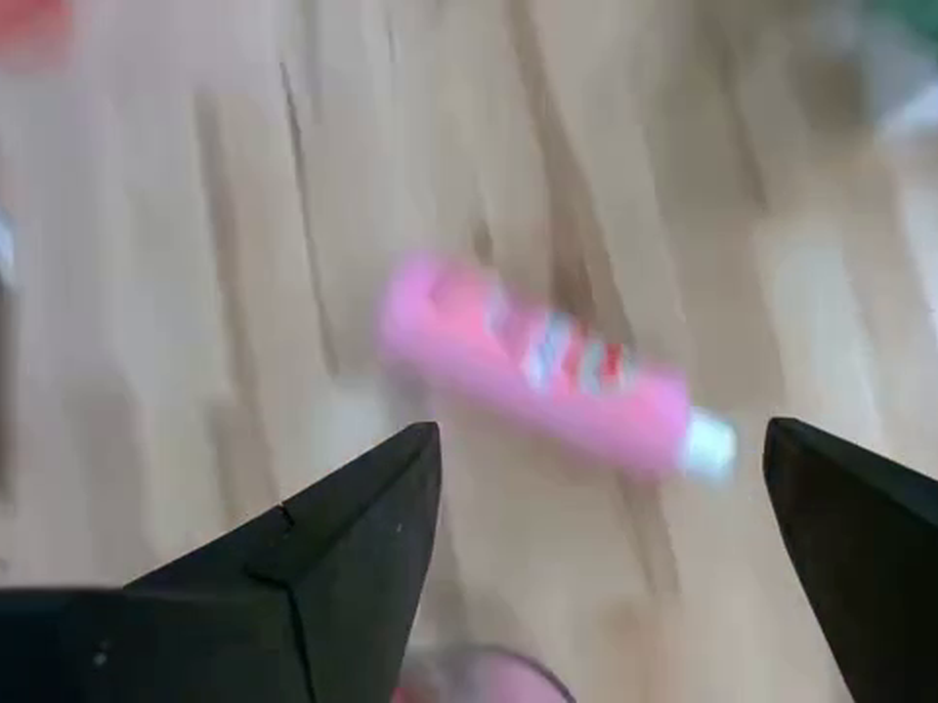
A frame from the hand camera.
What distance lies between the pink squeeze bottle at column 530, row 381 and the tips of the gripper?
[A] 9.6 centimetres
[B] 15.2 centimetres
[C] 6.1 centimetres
[B] 15.2 centimetres
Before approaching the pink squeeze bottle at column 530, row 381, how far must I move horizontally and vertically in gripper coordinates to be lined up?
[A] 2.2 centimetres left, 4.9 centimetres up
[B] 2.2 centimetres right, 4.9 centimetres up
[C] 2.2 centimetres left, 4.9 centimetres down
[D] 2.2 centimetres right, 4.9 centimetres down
[C] 2.2 centimetres left, 4.9 centimetres down
